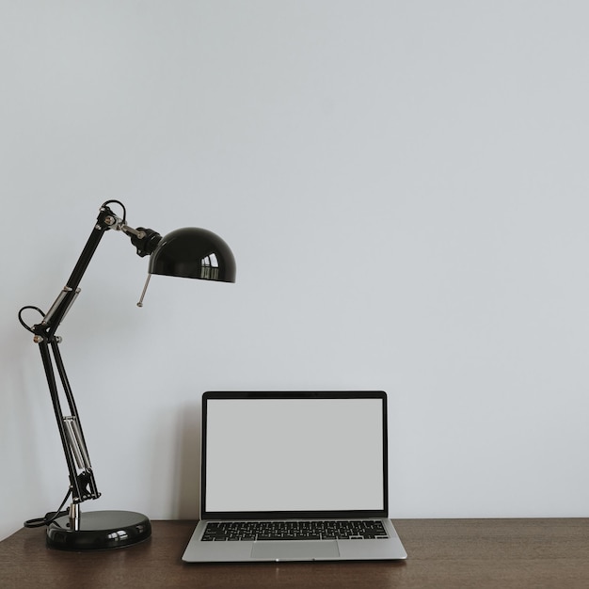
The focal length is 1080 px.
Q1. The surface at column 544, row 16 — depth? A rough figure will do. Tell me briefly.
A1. That's 1.9 m.

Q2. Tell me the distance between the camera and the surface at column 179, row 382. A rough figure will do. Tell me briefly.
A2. 1.8 m, roughly.

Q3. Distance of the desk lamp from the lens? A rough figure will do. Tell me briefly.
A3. Around 1.7 m.

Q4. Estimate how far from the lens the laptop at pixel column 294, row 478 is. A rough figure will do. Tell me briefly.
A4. Roughly 1.8 m.

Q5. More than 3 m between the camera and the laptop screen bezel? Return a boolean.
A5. false

